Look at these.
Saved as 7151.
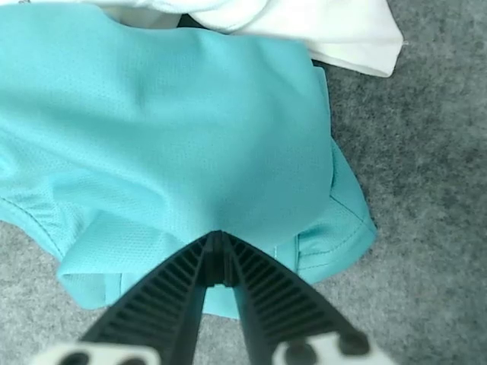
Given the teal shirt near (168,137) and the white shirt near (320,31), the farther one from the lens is the white shirt.
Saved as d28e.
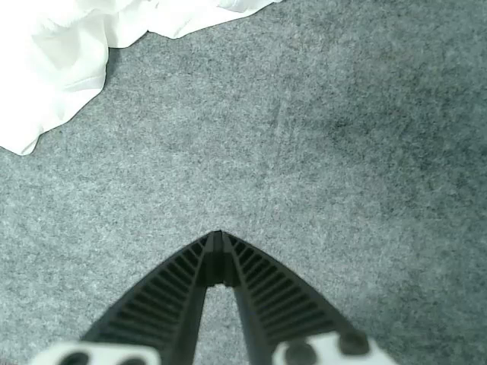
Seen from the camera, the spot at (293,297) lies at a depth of 9 centimetres.
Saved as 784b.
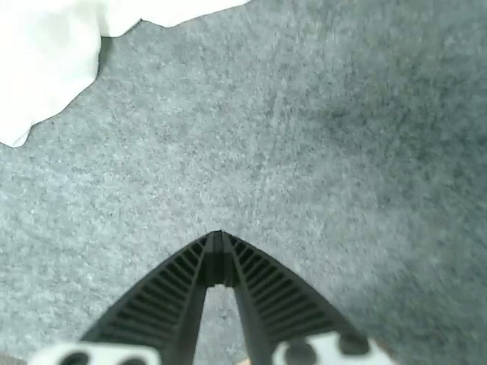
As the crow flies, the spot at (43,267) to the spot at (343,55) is 26 centimetres.
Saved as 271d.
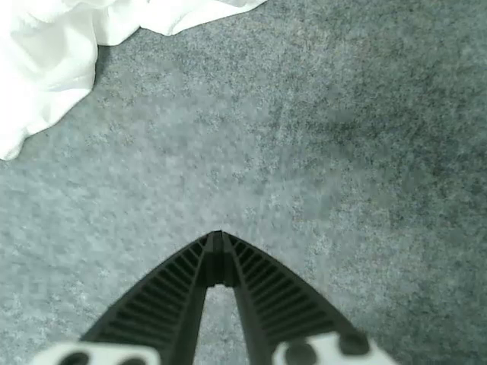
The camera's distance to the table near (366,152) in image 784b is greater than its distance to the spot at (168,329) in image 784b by 14 centimetres.
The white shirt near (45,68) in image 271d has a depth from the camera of 19 centimetres.
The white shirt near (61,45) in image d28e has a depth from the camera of 20 centimetres.
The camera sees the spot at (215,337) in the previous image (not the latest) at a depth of 25 centimetres.
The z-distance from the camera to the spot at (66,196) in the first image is 16 centimetres.
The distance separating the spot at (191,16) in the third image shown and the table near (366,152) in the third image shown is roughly 14 centimetres.
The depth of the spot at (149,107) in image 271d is 22 centimetres.
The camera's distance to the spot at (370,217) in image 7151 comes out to 17 centimetres.
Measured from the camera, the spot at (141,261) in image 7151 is 14 centimetres away.
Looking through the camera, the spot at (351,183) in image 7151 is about 17 centimetres away.
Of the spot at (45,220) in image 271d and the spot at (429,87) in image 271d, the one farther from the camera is the spot at (45,220) in image 271d.
